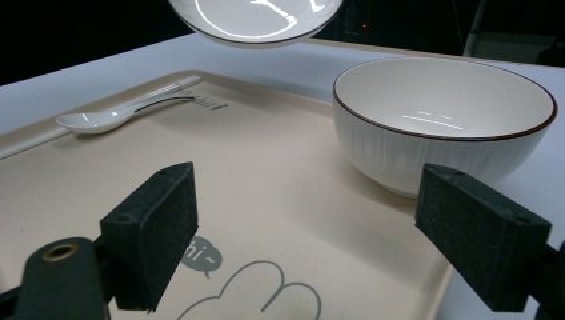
<question>What depth does the camera see point 233,258 at?</question>
<answer>0.161 m</answer>
<question>Let me check the distance from point 297,16 to point 545,91.</question>
<answer>0.234 m</answer>
<question>please estimate depth for point 545,91</question>
<answer>0.158 m</answer>
<question>Say which is more distant from the camera: point 99,83 or point 297,16.</question>
<answer>point 99,83</answer>
<question>What depth does the camera see point 373,204 at?</question>
<answer>0.186 m</answer>
<question>Please determine whether point 528,282 is closer to the camera than point 375,207. True or false?</question>
<answer>true</answer>
